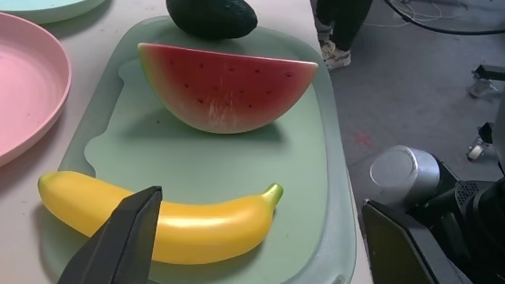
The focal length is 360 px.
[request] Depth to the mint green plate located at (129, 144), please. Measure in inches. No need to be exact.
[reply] 11 inches
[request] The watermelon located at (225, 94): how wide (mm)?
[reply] 61 millimeters
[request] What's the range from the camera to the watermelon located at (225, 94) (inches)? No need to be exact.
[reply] 11 inches
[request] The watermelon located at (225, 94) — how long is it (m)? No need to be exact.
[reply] 0.11 meters
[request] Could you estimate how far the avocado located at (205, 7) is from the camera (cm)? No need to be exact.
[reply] 35 centimeters
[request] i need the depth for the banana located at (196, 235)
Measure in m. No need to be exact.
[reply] 0.20 meters
